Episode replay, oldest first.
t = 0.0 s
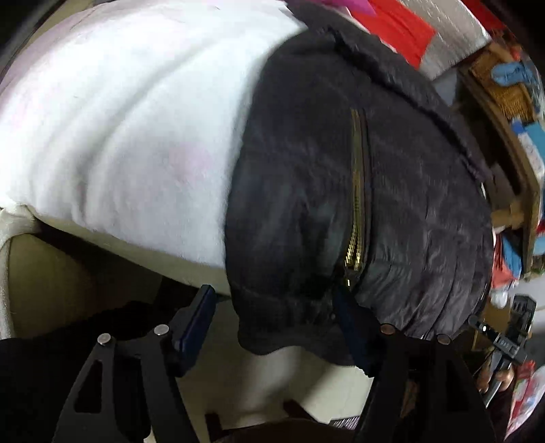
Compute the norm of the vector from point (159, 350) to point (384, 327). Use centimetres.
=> 8.6 cm
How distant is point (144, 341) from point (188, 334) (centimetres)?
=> 1.7 cm
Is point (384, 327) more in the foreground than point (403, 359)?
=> no
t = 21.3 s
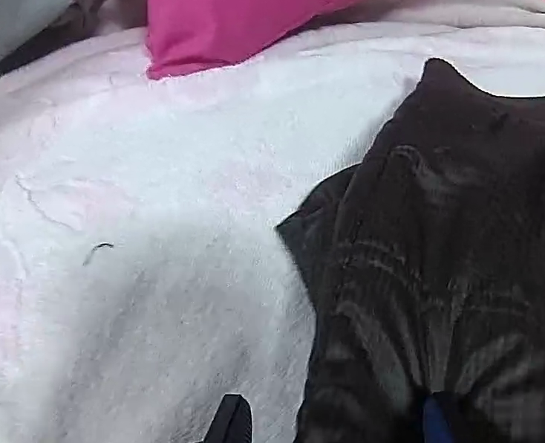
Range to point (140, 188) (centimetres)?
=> 22.7 cm
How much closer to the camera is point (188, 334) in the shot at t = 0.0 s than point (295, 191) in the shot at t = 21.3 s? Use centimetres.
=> 14.6 cm
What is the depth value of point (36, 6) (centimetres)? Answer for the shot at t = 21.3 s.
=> 33.5 cm
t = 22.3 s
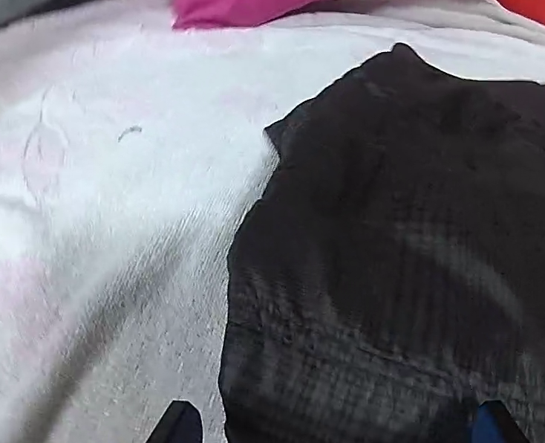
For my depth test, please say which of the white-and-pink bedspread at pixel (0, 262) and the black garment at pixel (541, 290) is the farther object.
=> the white-and-pink bedspread
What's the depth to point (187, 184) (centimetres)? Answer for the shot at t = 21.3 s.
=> 22.5 cm
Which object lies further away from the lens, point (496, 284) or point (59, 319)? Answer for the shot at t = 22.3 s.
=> point (59, 319)
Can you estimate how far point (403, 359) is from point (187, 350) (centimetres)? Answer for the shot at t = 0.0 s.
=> 7.5 cm
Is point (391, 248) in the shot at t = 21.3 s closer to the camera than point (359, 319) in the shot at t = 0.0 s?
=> no
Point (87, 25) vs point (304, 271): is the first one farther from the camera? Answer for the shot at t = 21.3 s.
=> yes
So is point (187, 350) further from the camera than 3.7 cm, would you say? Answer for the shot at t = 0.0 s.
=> yes
